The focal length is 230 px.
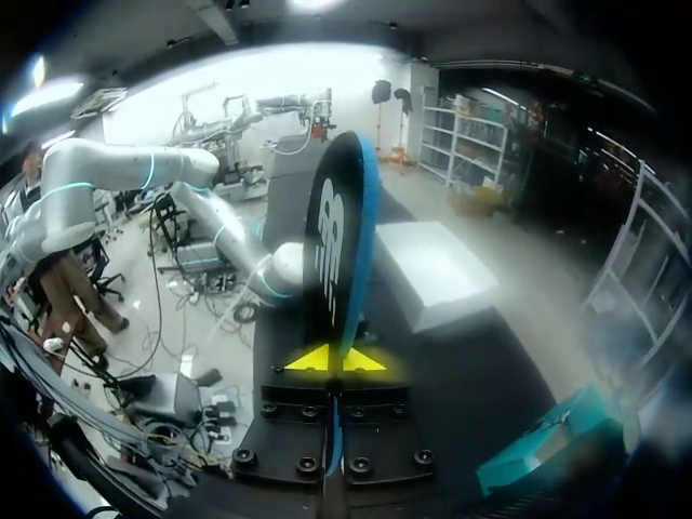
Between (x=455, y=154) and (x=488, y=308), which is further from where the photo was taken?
(x=455, y=154)

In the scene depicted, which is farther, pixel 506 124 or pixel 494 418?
pixel 506 124

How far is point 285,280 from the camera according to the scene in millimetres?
480

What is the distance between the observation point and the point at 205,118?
9.279 ft

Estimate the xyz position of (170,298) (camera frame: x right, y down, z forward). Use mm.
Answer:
(-1465, 320, 1572)

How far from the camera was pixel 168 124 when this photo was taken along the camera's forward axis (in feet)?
8.720

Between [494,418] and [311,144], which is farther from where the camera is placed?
[311,144]

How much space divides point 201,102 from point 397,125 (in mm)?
3848

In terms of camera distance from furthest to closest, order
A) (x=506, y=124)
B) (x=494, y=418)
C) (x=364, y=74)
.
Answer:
(x=364, y=74) > (x=506, y=124) > (x=494, y=418)

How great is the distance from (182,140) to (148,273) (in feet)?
4.842

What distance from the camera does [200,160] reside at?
46.3 centimetres

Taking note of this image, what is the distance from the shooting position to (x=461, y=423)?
1.112ft

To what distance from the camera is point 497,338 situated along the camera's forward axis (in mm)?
496

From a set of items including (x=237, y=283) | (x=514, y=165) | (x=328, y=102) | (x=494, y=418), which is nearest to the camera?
(x=494, y=418)

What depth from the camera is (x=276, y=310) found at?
599 mm

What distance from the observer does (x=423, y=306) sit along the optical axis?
1.599 feet

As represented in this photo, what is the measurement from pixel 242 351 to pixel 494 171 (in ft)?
12.053

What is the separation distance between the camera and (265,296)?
546mm

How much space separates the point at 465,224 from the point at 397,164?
2706 millimetres

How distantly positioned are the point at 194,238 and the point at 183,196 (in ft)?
4.796

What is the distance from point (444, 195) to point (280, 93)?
319.5 cm

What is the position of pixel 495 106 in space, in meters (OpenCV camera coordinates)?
(3.062, -3.043, 2.882)

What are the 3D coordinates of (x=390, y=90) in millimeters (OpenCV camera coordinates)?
(1027, -3415, 3520)
